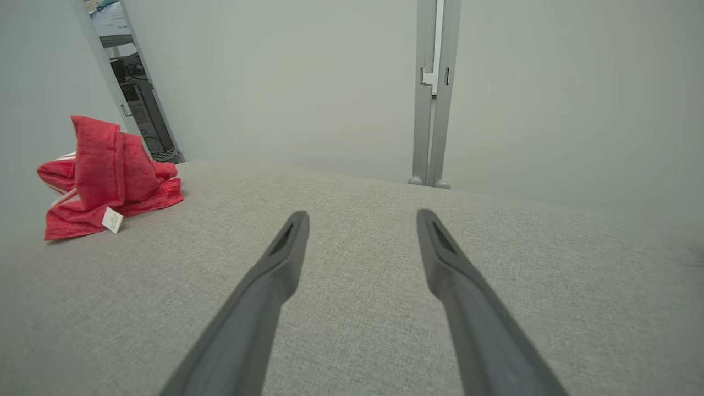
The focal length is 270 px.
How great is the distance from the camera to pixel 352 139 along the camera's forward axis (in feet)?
2.44

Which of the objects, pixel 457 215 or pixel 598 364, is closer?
pixel 598 364

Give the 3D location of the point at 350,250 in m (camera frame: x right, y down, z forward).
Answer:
(-0.001, 0.056, 0.278)

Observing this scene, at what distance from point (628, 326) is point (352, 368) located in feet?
0.67

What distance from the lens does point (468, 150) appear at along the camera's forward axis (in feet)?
2.07

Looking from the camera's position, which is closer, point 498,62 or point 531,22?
point 531,22

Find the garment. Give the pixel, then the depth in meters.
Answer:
(104, 176), 0.340 meters

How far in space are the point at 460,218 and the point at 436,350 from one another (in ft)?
0.57

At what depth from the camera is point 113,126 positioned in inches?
13.50

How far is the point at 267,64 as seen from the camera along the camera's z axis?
0.74 metres

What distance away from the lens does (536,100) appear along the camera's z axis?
1.728 feet

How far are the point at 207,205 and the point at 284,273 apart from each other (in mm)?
358

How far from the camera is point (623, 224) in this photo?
0.982 ft

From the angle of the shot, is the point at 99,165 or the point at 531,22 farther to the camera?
the point at 531,22

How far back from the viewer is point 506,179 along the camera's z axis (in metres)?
0.62

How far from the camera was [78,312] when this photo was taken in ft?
0.80

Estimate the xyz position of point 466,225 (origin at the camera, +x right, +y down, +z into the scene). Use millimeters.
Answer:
(131, 34, 308)

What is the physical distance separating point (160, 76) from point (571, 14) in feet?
3.83
